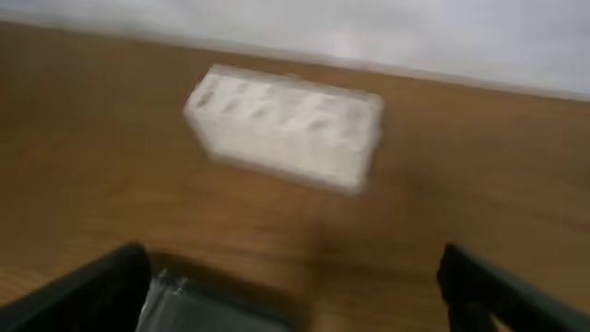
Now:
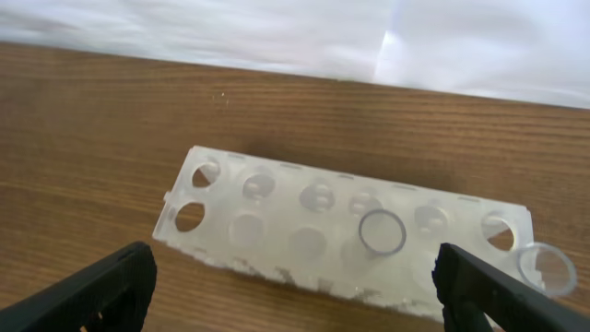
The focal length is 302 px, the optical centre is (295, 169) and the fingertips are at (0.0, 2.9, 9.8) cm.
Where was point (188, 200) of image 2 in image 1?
[206, 91]
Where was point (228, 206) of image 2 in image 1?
[225, 93]
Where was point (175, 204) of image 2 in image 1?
[199, 92]
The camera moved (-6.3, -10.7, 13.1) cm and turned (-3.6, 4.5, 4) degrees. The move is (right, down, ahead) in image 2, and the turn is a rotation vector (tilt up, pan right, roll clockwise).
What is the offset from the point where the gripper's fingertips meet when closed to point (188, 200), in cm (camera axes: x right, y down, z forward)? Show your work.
Same point in image 1: (206, 91)
Lens distortion: small
Without the rotation = (206, 91) rotated by (3.6, -4.5, -4) degrees = (171, 76)
Disparity in y = 76 - 200 = -124 px
Pixels from centre = 76 - 169 = -93 px
Depth = (focal length * move down - pixels from centre * move ahead) / disparity = (302 * (-10.7) - (-93) * 13.1) / (-124) = (-3231.4 - (-1218.3)) / (-124) = -2013.1 / (-124) = 16.2 cm
Right of the camera = (x - centre x) * depth / focal length = (188 - 295) * 16.2 / 302 = -5.7 cm
Down from the camera = (y - centre y) * depth / focal length = (200 - 169) * 16.2 / 302 = 1.7 cm
From the fingertips = (right, down, depth) - fingertips = (-5.7, 1.7, 16.2) - (0.0, 2.9, 9.8) = (-5.7, -1.2, 6.4) cm
Between the fingers? no
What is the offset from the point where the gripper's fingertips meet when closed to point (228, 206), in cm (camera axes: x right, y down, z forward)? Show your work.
Same point in image 1: (225, 93)
Lens distortion: small
Without the rotation = (225, 93) rotated by (3.6, -4.5, -4) degrees = (192, 77)
Disparity in y = 77 - 206 = -129 px
Pixels from centre = 77 - 169 = -92 px
Depth = (focal length * move down - pixels from centre * move ahead) / disparity = (302 * (-10.7) - (-92) * 13.1) / (-129) = (-3231.4 - (-1205.2)) / (-129) = -2026.2 / (-129) = 15.7 cm
Right of the camera = (x - centre x) * depth / focal length = (228 - 295) * 15.7 / 302 = -3.5 cm
Down from the camera = (y - centre y) * depth / focal length = (206 - 169) * 15.7 / 302 = 1.9 cm
From the fingertips = (right, down, depth) - fingertips = (-3.5, 1.9, 15.7) - (0.0, 2.9, 9.8) = (-3.5, -1.0, 5.9) cm
Between the fingers? no
